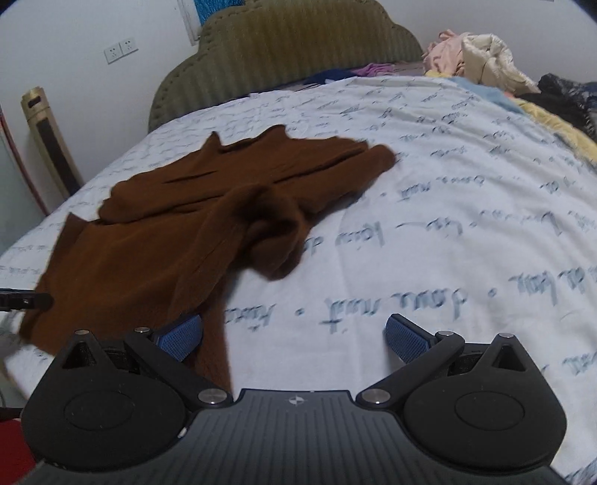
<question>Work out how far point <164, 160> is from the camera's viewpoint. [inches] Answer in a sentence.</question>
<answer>From the viewpoint of this photo, point <164, 160> is 20.9 inches away.</answer>
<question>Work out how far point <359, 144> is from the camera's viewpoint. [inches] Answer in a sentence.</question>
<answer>From the viewpoint of this photo, point <359, 144> is 12.7 inches away.</answer>
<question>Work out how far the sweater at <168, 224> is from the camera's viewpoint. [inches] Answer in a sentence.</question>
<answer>From the viewpoint of this photo, the sweater at <168, 224> is 9.9 inches away.</answer>
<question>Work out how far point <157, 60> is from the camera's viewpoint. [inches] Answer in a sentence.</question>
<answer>From the viewpoint of this photo, point <157, 60> is 41.1 inches away.</answer>
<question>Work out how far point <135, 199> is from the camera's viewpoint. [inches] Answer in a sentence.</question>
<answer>From the viewpoint of this photo, point <135, 199> is 13.9 inches away.</answer>
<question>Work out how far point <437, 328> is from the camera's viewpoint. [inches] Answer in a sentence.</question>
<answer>From the viewpoint of this photo, point <437, 328> is 5.3 inches away.</answer>
